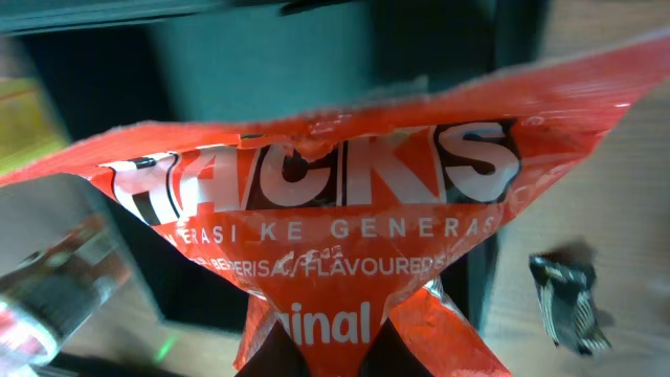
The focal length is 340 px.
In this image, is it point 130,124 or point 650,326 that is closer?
point 130,124

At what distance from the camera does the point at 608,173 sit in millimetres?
182

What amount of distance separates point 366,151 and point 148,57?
18.4 centimetres

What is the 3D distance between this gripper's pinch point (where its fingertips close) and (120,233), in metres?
0.147

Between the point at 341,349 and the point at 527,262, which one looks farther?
the point at 527,262

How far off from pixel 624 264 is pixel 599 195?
56 millimetres

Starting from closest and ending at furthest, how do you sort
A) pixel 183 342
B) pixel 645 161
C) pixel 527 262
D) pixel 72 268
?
1. pixel 645 161
2. pixel 527 262
3. pixel 72 268
4. pixel 183 342

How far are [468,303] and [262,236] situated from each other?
0.157 m

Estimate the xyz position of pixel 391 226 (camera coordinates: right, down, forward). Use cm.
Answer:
(1.2, 0.8, 7.0)

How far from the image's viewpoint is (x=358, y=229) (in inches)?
2.75

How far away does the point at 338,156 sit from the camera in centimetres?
7.7

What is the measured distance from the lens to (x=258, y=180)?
7.7cm

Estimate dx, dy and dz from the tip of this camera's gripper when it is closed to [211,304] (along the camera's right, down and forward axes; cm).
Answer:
(-8.0, 4.4, 13.3)

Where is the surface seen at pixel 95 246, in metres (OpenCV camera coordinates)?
(-0.195, 0.050, 0.278)

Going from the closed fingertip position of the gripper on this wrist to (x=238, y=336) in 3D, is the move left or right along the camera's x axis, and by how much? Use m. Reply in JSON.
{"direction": "left", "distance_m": 0.059}

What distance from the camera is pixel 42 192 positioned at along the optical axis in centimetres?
30.9

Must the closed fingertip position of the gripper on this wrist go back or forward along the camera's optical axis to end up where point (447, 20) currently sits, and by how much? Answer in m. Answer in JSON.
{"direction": "forward", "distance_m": 0.068}

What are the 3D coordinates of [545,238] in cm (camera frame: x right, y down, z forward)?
(13.4, 3.2, 21.2)

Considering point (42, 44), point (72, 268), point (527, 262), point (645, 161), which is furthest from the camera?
point (72, 268)

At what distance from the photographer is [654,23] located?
0.146 m

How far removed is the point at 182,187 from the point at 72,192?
0.966 ft

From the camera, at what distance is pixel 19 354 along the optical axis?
0.776ft

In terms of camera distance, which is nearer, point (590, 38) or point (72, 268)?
point (590, 38)

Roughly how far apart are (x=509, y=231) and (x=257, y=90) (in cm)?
18.1

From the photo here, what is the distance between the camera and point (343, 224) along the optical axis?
0.070 metres

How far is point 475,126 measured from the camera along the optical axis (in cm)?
7.7
